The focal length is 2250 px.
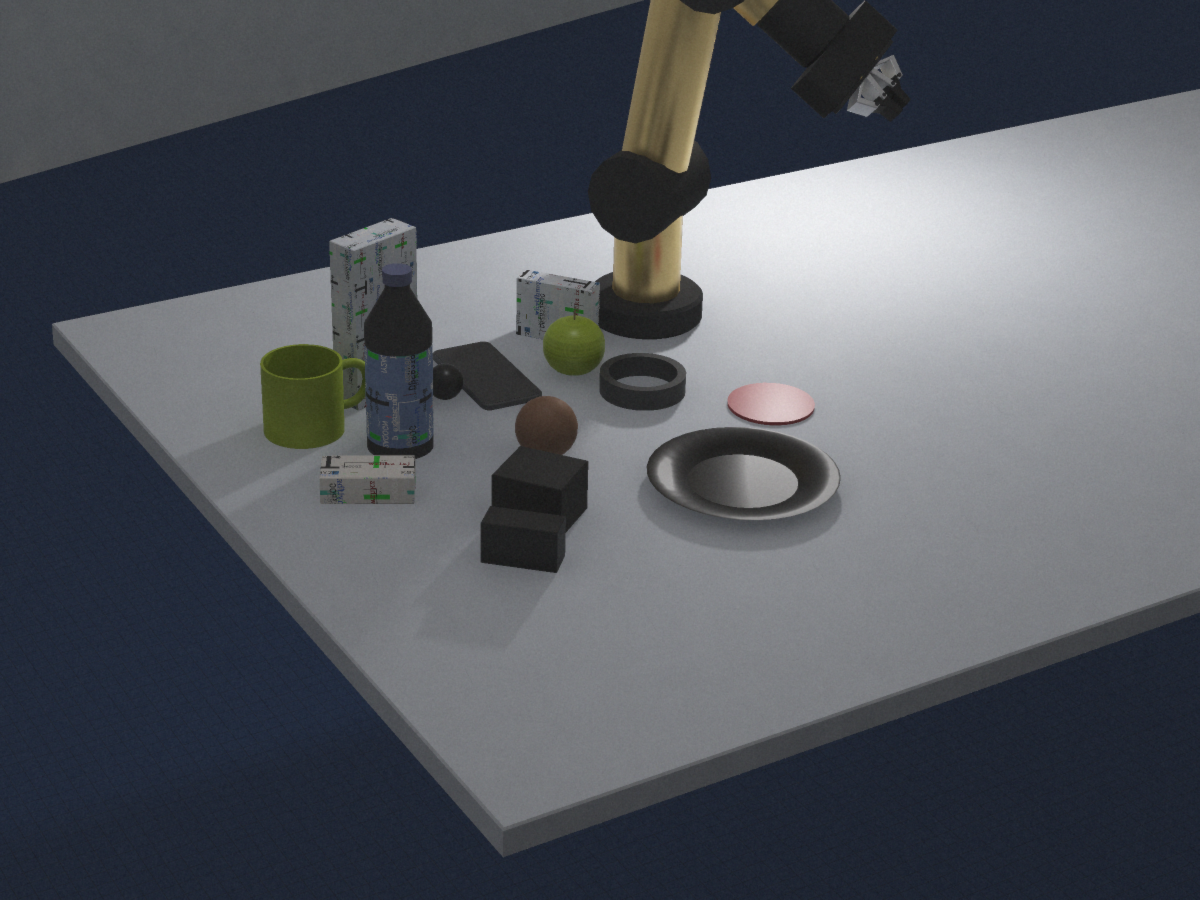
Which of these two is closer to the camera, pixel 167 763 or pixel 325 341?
pixel 325 341

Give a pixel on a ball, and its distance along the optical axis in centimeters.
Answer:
[546,425], 230.7 centimeters

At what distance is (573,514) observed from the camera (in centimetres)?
222.3

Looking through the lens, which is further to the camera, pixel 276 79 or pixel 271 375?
pixel 276 79

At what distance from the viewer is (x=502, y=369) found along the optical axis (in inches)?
98.98

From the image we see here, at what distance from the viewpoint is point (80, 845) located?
325.7 centimetres

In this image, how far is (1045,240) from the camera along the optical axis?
2.904m

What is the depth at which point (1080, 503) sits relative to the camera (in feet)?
7.519

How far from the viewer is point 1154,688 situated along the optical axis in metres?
3.683

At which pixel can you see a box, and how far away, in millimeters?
(367,480), 2242 millimeters

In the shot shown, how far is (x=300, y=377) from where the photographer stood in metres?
2.407

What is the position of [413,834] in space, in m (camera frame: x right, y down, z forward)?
(-0.273, 0.563, 3.298)

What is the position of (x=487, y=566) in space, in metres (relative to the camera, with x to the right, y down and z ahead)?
(-0.108, 0.111, 2.155)

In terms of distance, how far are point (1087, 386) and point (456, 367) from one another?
709 mm

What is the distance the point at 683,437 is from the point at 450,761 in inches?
23.66

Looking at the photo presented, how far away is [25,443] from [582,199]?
1698mm

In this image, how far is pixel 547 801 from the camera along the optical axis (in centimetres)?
183.1

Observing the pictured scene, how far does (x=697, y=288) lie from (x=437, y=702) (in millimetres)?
855

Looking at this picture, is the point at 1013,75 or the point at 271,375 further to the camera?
the point at 1013,75
